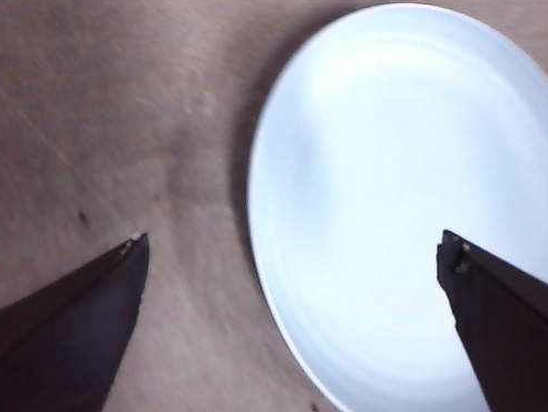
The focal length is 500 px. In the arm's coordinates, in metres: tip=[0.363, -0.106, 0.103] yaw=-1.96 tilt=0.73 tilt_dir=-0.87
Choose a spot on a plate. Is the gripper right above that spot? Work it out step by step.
Plate: pixel (417, 203)
Where the gripper would land: (212, 265)
Gap right in the picture ~ 0.103 m
Gap up in the picture ~ 0.031 m
Picture right, in the arm's axes = (cos(yaw), sin(yaw)) = (cos(-1.96), sin(-1.96)) = (-0.379, -0.925)
Picture up, in the arm's axes = (-sin(yaw), cos(yaw)) = (0.925, -0.379)
Move = gap right * picture right + gap up * picture up = 0.103 * (-0.379, -0.925) + 0.031 * (0.925, -0.379) = (-0.010, -0.107) m
Target = tip + move = (0.363, -0.106) + (-0.010, -0.107) = (0.353, -0.213) m
Distance to move = sqrt((-0.010)**2 + (-0.107)**2) = 0.107 m
Lined up (within 0.02 m)? 0.107 >= 0.02, so no
